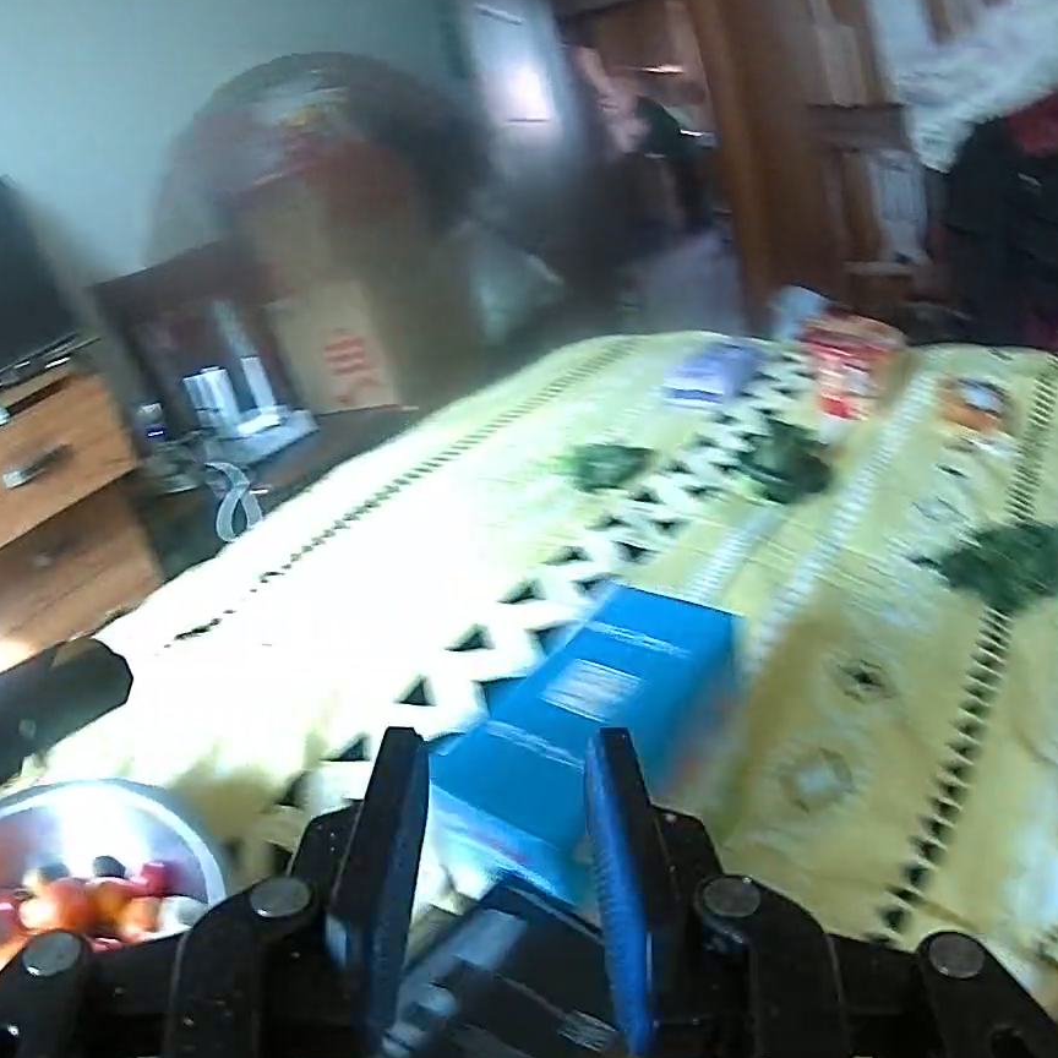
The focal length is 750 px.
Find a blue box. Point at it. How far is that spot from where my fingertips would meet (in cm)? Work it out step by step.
Where the fingertips would meet: at (501, 783), depth ≈ 12.9 cm
Blue box: at (653, 661), depth ≈ 37.3 cm
Ahead = object depth − fingertip depth = 37.3 − 12.9 = 24.4 cm
Right of the fingertips ≈ 7.8 cm
Down from the fingertips ≈ 0.7 cm
Straight-line distance = √(ahead² + right² + down²) = √(24.4² + 7.8² + 0.7²) = 25.6 cm
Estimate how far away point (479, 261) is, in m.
1.974
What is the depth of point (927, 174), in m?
1.404
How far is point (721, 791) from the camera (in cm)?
43.2
